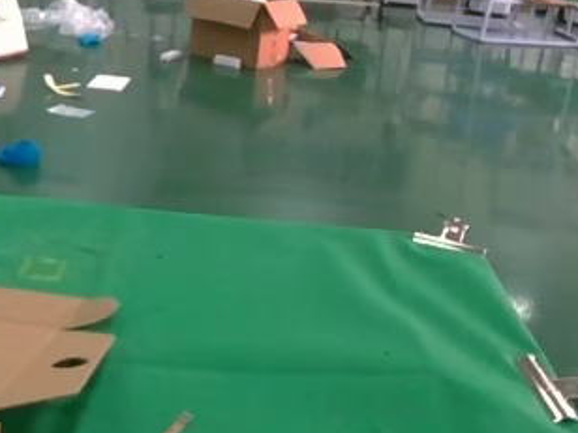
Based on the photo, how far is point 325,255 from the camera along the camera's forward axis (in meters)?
0.745

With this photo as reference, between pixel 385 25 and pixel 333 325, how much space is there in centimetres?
533.7

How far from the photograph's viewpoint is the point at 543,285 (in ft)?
7.911

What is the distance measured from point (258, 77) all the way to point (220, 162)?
130.7 centimetres

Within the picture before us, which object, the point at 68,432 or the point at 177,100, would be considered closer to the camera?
the point at 68,432

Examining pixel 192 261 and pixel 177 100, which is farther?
pixel 177 100

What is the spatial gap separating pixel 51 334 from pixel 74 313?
5.1cm

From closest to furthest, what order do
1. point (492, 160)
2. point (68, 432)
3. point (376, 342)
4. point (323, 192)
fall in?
point (68, 432) < point (376, 342) < point (323, 192) < point (492, 160)

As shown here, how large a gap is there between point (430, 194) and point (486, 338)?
2.409 meters

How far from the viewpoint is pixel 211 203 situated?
2.682m

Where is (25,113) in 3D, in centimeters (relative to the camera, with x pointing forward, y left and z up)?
(323.5, 120.1, 46.7)

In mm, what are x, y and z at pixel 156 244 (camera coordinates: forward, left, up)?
(723, 131, -27)

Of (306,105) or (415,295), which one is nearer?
(415,295)

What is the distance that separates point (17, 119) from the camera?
3177 millimetres

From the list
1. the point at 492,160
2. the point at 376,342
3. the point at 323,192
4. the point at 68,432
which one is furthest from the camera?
the point at 492,160

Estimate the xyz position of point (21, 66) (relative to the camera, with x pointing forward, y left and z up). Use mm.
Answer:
(3875, 1469, 821)

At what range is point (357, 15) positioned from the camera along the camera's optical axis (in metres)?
5.835

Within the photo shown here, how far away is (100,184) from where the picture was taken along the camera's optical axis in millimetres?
2700

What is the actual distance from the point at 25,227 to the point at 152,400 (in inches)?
11.39

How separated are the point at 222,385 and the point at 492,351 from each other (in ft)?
0.756

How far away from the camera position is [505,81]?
14.989 feet

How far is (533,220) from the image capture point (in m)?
2.870

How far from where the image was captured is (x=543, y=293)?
2374 millimetres
